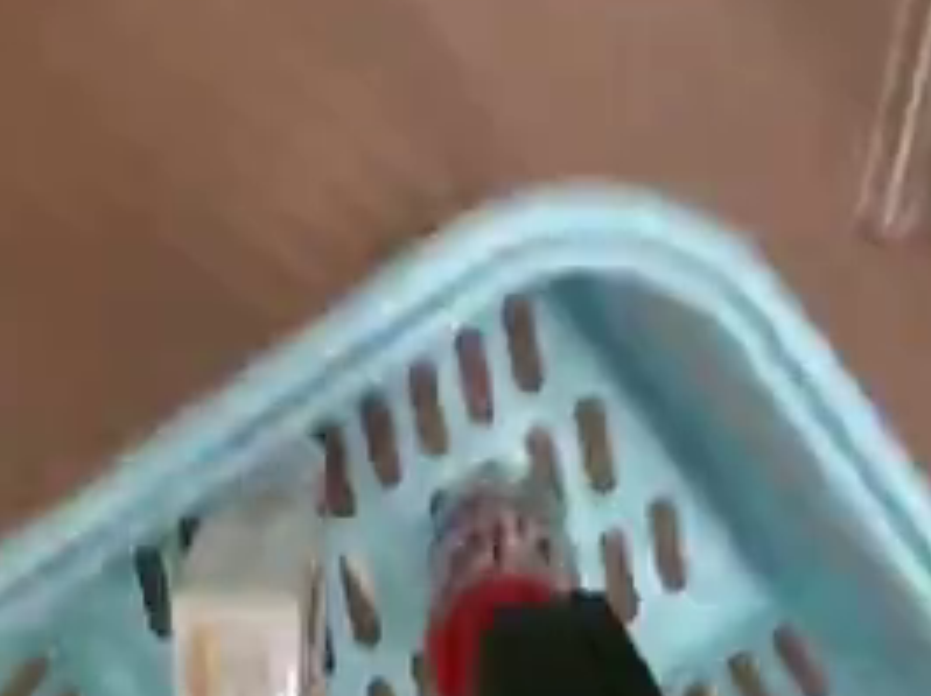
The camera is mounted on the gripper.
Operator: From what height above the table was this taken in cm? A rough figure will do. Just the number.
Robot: 51
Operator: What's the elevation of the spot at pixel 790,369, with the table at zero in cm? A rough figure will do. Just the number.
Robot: 18
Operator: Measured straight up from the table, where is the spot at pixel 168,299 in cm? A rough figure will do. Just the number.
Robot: 0
